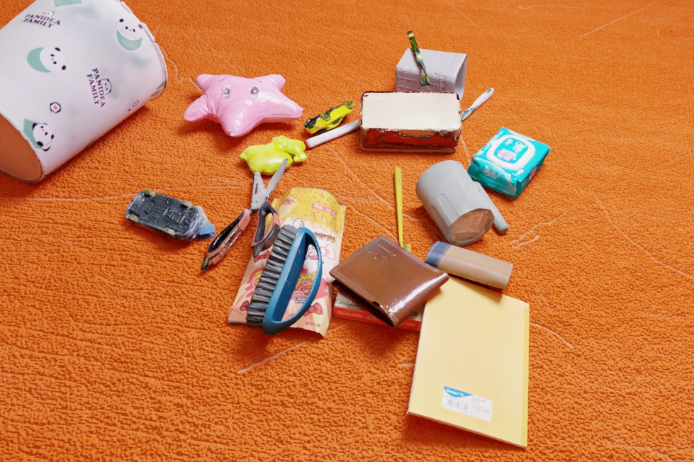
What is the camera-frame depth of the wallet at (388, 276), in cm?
83.6
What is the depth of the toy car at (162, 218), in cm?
92.6
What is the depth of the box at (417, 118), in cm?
108.4
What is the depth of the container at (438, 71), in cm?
118.6
